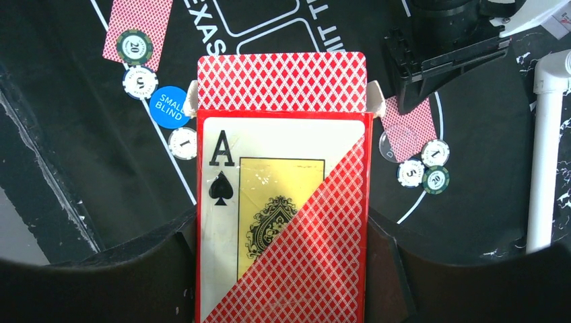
**Question:** From this photo, how wide is the green chip at (133, 40)?
(a) 0.147 metres (b) 0.077 metres (c) 0.041 metres (d) 0.281 metres
**Answer:** c

**Question:** What's the depth of the green chip at (133, 40) in this frame?
(a) 0.333 metres (b) 0.553 metres
**Answer:** a

